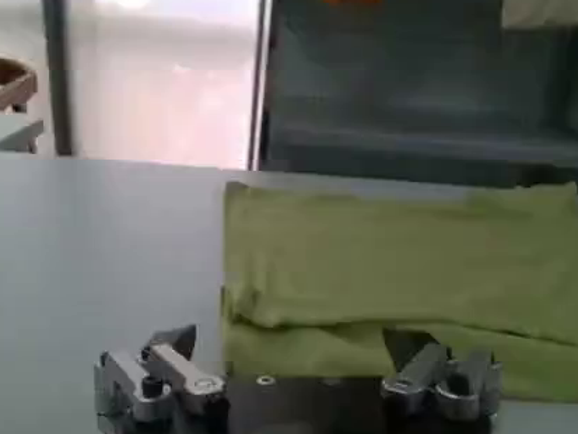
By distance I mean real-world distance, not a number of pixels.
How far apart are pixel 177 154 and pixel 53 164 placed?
1188 millimetres

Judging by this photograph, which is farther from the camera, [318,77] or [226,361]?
[318,77]

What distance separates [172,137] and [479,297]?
146.6 centimetres

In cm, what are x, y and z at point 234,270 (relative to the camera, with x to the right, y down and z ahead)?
(-4.1, 4.0, 33.9)

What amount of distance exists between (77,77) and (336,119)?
3.148 feet

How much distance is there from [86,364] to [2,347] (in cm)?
4.9

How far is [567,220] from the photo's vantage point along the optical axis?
520mm

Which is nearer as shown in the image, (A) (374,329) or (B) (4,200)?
(A) (374,329)

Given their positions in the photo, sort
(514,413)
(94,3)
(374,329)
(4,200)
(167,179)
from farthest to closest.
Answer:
(94,3) → (167,179) → (4,200) → (374,329) → (514,413)

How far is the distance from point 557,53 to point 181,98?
47.26 inches

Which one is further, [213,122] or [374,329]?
[213,122]

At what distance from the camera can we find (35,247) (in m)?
0.338

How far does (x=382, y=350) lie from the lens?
275mm

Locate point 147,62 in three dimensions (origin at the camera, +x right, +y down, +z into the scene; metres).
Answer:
(-0.485, -0.528, 1.553)

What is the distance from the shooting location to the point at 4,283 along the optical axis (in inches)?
11.52

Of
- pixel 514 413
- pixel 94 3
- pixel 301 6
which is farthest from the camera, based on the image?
pixel 94 3

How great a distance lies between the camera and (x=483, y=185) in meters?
1.549

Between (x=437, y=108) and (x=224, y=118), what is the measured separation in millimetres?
709

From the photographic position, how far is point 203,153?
1.677 m

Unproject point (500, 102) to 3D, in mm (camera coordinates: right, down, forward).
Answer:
(656, -355, 1478)

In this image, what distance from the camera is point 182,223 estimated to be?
405mm

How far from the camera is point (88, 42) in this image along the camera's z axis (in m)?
1.522

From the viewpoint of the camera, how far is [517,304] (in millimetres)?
343
